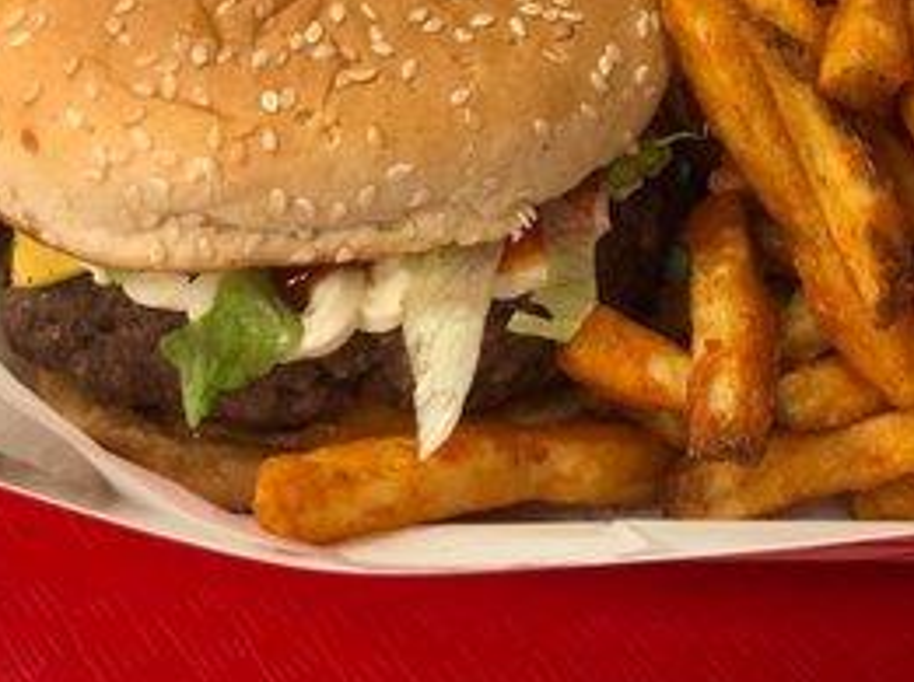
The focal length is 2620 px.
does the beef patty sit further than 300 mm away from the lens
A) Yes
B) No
A
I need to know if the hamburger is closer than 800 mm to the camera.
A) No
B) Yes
B
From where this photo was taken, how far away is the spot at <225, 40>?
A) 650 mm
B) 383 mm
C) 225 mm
B
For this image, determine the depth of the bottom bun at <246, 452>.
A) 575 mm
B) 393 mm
B
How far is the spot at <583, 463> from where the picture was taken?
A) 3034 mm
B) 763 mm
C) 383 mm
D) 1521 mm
C
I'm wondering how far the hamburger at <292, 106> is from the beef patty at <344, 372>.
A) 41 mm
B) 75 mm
A
